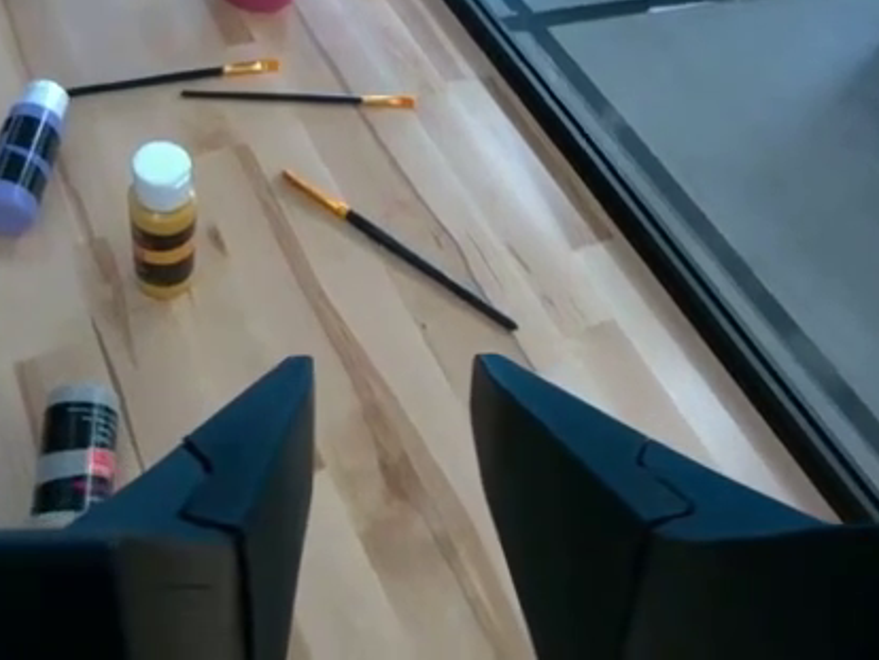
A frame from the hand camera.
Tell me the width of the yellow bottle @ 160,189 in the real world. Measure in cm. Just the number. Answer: 3.1
